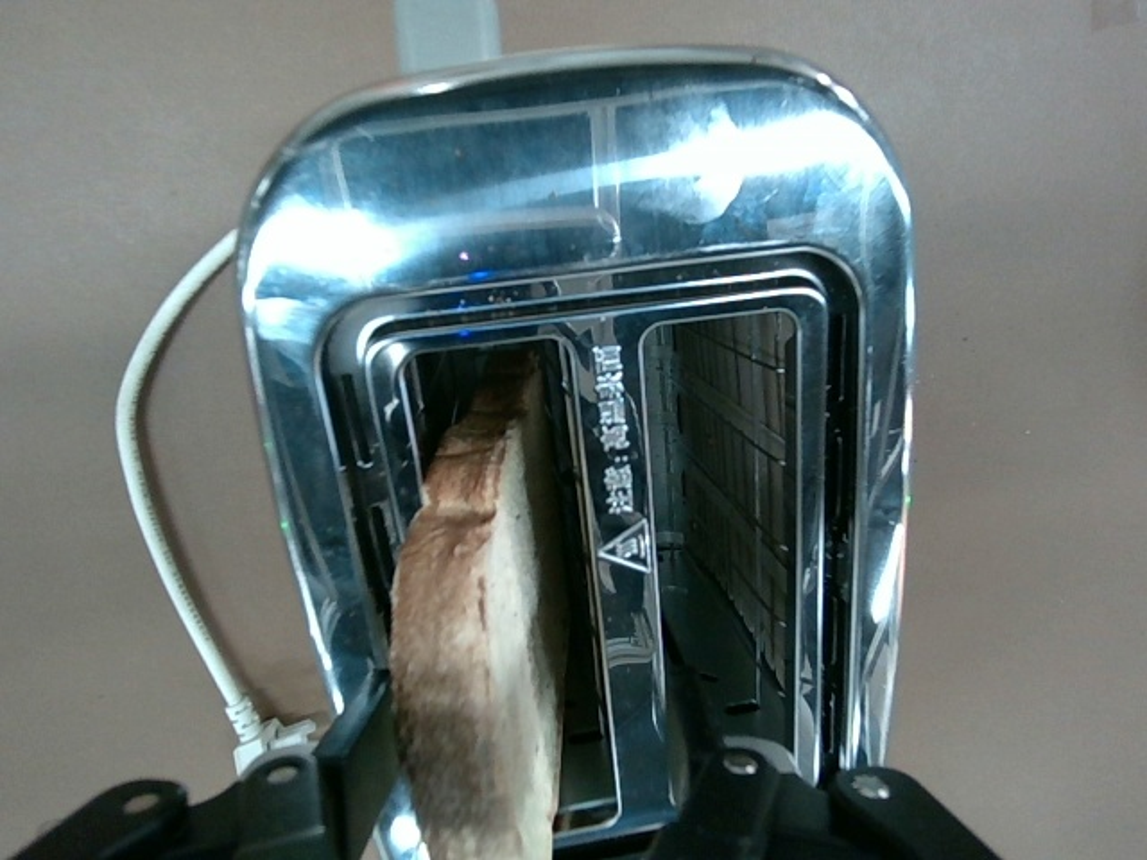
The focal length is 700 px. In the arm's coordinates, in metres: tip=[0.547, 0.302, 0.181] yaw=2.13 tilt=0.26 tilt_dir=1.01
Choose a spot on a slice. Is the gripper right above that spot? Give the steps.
Slice: at (479, 590)
Going straight down, the gripper lands at: (535, 700)
Offset right in the image ≈ -0.010 m
Offset up in the image ≈ 0.044 m
Image right, in the arm's axes = (cos(yaw), sin(yaw)) = (cos(2.13), sin(2.13)) = (-0.531, 0.848)
Image up, in the arm's axes = (-sin(yaw), cos(yaw)) = (-0.848, -0.531)
Move = offset right * image right + offset up * image up = -0.010 * (-0.531, 0.848) + 0.044 * (-0.848, -0.531) = (-0.032, -0.032) m
New position = tip + move = (0.547, 0.302) + (-0.032, -0.032) = (0.515, 0.270) m
Distance to move = sqrt((-0.032)^2 + (-0.032)^2) = 0.045 m
Lined up (within 0.02 m)? 0.045 >= 0.02, so no
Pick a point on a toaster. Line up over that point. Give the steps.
Toaster: at (678, 223)
Going straight down, the gripper lands at: (535, 700)
Offset right in the image ≈ 0.034 m
Offset up in the image ≈ 0.107 m
Image right, in the arm's axes = (cos(yaw), sin(yaw)) = (cos(2.13), sin(2.13)) = (-0.531, 0.848)
Image up, in the arm's axes = (-sin(yaw), cos(yaw)) = (-0.848, -0.531)
Move = offset right * image right + offset up * image up = 0.034 * (-0.531, 0.848) + 0.107 * (-0.848, -0.531) = (-0.109, -0.028) m
New position = tip + move = (0.547, 0.302) + (-0.109, -0.028) = (0.438, 0.274) m
Distance to move = sqrt((-0.109)^2 + (-0.028)^2) = 0.113 m
Lined up before the move (within 0.02 m)? 0.113 >= 0.02, so no
